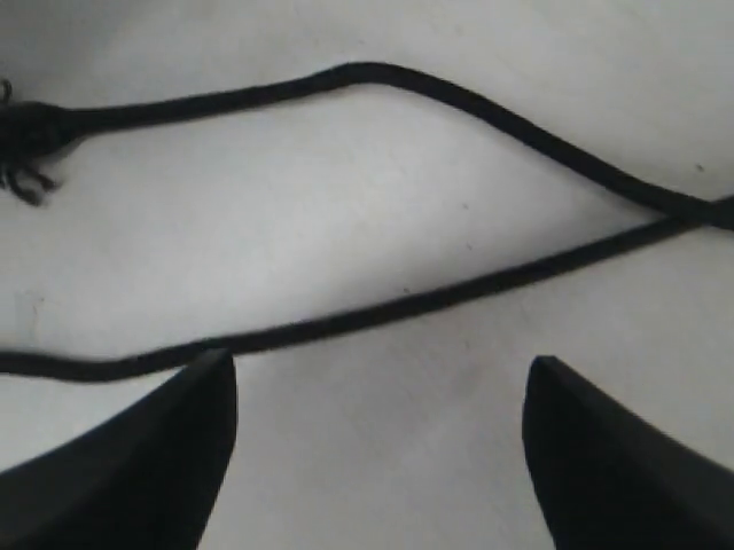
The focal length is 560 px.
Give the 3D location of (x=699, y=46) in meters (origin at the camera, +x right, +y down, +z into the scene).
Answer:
(0.114, -0.070, 0.196)

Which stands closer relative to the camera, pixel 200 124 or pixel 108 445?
pixel 108 445

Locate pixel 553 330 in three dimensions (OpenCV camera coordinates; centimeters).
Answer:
(6.3, 2.7, 19.0)

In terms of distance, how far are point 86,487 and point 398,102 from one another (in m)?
0.156

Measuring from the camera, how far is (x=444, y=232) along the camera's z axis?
0.191 m

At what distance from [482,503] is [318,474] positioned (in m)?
0.054

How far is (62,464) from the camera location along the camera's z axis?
0.072 meters

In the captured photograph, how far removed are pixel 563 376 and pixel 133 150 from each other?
154mm

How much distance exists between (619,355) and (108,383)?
0.169m

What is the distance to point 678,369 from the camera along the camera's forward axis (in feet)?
0.620

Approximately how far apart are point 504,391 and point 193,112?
0.140 metres

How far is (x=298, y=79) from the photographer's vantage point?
19.3 centimetres

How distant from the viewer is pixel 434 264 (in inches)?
7.51

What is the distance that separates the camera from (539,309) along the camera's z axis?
0.623ft

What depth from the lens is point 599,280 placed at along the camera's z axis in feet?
0.626

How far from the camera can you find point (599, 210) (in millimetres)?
192

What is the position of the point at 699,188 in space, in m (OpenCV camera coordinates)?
(0.113, -0.021, 0.193)

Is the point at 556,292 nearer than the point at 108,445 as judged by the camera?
No

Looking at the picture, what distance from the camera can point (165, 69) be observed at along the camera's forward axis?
193 millimetres

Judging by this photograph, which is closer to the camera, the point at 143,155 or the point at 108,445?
the point at 108,445

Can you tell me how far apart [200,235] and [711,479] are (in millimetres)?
158
